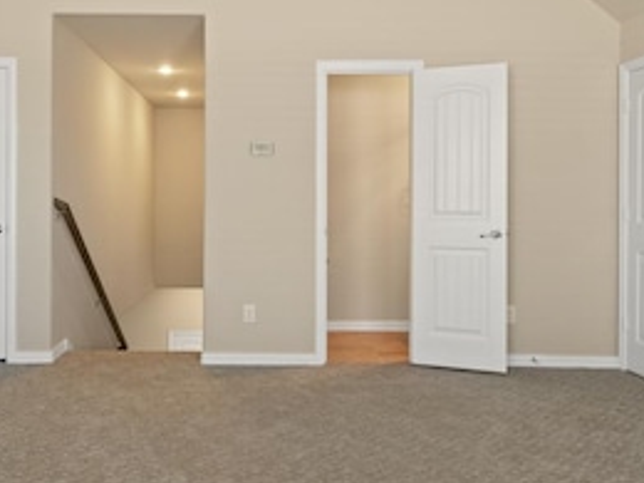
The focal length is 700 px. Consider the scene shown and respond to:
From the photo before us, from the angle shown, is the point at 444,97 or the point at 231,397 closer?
the point at 231,397

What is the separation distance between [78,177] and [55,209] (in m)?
0.80

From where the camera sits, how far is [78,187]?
19.1ft

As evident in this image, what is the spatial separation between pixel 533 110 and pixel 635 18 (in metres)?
0.87

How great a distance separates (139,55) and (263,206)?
2.43m

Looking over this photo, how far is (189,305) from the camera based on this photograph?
947 centimetres

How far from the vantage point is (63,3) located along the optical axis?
185 inches

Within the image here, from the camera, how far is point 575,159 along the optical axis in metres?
5.12

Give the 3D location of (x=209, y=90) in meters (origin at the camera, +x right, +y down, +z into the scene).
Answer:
(-0.81, -1.08, 4.84)

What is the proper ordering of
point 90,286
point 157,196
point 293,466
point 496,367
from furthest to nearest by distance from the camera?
point 157,196 > point 90,286 > point 496,367 > point 293,466

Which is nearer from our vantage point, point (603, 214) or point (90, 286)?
point (603, 214)

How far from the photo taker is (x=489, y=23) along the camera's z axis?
503 centimetres

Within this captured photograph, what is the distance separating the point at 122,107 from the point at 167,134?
2.96 metres

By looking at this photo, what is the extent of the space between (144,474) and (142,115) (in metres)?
7.11

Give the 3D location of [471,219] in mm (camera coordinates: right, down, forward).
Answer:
(1021, -175, 5005)

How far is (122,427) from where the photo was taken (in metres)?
3.62

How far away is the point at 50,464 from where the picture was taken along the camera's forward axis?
3085mm

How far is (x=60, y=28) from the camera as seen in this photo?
4.95m

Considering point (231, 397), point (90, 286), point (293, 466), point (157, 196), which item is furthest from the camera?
point (157, 196)

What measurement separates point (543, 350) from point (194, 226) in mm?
6745

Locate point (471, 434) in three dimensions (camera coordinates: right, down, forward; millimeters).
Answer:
(734, 957, 3695)

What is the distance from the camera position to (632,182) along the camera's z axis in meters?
4.97

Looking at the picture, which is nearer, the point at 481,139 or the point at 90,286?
the point at 481,139
